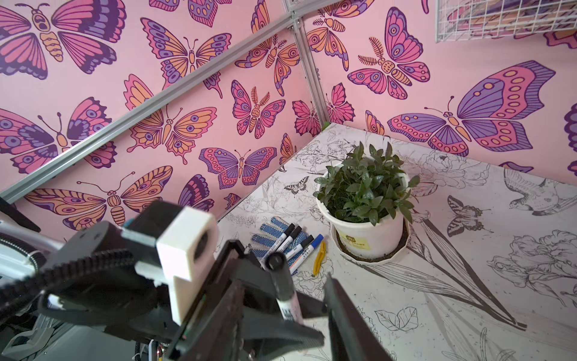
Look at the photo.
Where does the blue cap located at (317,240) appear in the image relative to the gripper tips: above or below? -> Above.
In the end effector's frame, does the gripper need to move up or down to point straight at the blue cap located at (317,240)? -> Down.
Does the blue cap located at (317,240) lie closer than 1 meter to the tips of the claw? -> Yep.
